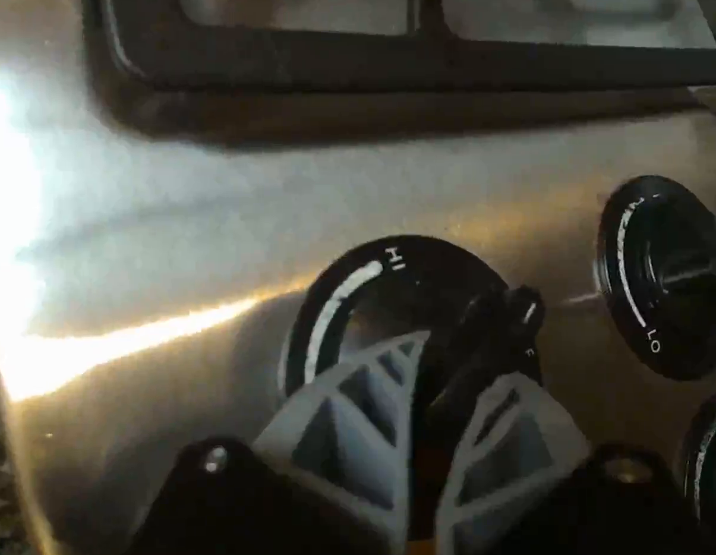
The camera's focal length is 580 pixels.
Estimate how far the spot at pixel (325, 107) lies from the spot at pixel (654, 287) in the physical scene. 11.2 centimeters
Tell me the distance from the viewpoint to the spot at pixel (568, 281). 16.4 centimeters
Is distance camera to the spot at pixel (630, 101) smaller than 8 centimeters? no
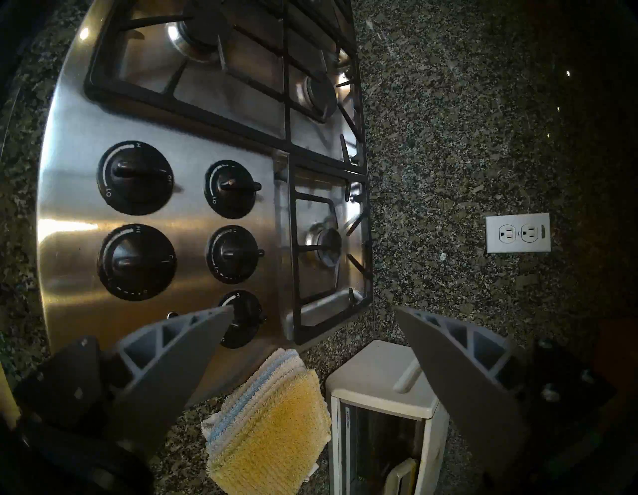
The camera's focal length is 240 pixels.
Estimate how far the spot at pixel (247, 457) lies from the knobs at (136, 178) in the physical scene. 27.1 centimeters
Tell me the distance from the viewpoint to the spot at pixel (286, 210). 34.1 centimeters
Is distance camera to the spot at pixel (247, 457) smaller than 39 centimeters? yes
